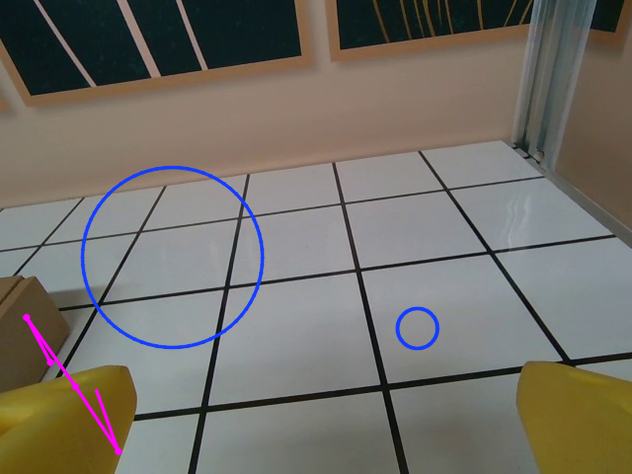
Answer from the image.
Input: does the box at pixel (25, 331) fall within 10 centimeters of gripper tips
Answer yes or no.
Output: No.
